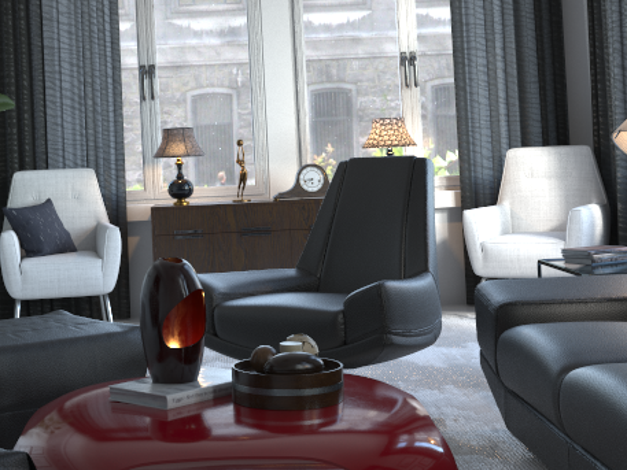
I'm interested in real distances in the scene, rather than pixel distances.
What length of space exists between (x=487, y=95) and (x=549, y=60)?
38 centimetres

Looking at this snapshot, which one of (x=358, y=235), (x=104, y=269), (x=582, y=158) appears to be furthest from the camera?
(x=582, y=158)

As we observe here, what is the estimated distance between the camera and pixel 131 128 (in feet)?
21.6

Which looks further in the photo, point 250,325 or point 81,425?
point 250,325

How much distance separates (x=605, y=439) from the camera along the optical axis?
253 centimetres

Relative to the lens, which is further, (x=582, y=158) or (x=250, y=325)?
(x=582, y=158)

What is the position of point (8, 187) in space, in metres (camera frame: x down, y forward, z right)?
(-0.25, 6.44, -1.64)

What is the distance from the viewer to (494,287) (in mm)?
3700

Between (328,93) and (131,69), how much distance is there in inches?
42.9

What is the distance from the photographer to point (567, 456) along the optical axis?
9.53 ft

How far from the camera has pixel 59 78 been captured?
6.41m

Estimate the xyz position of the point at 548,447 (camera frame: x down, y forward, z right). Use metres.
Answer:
(0.51, 3.08, 0.56)

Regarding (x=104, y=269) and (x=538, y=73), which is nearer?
(x=104, y=269)

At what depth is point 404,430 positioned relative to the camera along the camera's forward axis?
2.53 metres

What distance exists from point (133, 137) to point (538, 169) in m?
2.14

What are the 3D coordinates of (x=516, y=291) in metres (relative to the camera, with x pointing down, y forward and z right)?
(0.16, 3.64, 0.58)

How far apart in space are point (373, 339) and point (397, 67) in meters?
3.19

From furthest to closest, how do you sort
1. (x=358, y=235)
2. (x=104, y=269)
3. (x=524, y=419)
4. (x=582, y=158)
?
1. (x=582, y=158)
2. (x=104, y=269)
3. (x=358, y=235)
4. (x=524, y=419)

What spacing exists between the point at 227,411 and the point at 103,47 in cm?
415

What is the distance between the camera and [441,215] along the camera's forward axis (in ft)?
22.0

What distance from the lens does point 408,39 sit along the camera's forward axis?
664 centimetres

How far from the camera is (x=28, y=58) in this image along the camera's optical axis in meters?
6.39

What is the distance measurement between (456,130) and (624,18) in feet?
3.78
